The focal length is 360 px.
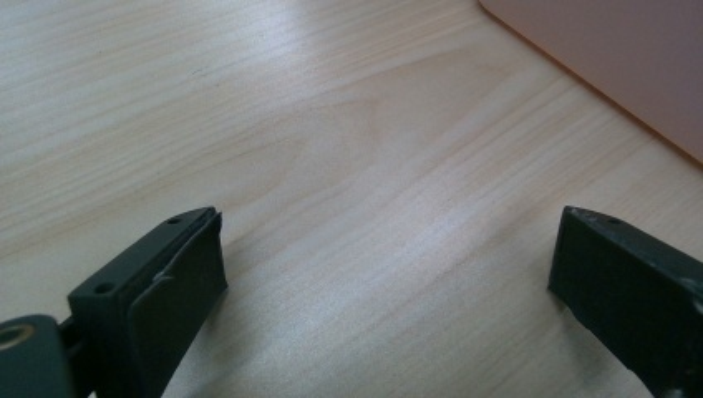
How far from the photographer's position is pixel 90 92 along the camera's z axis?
130 mm

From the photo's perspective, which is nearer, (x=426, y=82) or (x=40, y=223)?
(x=40, y=223)

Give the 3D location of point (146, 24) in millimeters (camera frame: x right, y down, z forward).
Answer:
(-85, -72, 147)

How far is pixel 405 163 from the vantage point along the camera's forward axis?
0.386 ft

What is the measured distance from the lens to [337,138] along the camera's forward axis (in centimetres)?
12.2

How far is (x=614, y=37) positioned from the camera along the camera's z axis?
0.12m

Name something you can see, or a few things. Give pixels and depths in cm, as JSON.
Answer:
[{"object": "pink box wall", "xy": [615, 57], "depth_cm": 11.9}]

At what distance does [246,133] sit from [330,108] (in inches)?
1.20

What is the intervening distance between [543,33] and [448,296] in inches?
4.23

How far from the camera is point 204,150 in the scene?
4.69 inches

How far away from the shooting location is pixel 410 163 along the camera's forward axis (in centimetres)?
11.8

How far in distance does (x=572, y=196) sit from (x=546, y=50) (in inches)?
2.46

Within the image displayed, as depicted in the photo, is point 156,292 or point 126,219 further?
point 126,219

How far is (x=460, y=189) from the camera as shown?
11.4cm

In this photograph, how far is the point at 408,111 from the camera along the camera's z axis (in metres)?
0.13

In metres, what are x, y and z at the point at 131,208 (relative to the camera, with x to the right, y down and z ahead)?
(-0.067, 0.003, 0.109)

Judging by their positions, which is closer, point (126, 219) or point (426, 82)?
point (126, 219)

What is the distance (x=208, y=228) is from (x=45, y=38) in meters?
0.13
